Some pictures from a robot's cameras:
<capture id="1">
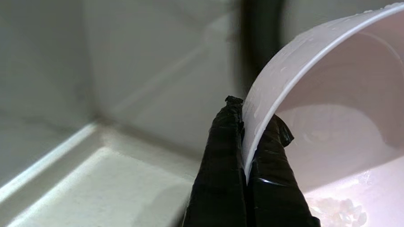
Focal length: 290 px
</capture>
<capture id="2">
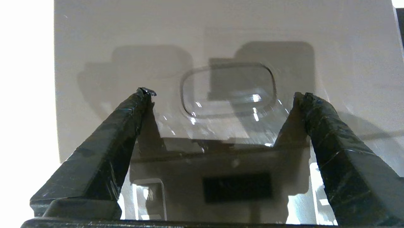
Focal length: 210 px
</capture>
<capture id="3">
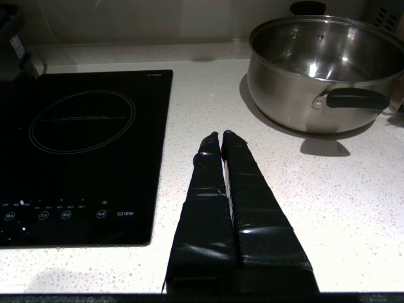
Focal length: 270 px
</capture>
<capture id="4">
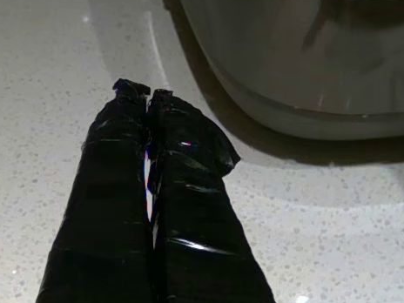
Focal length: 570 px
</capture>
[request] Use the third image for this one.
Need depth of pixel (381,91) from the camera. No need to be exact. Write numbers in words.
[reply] Thirty-eight centimetres.
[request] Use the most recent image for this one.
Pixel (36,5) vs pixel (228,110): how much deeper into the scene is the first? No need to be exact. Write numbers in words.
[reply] Seven centimetres.
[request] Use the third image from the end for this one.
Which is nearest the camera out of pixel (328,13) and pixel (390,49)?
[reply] Pixel (390,49).
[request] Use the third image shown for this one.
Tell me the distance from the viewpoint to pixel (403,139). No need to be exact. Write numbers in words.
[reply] Forty-four centimetres.
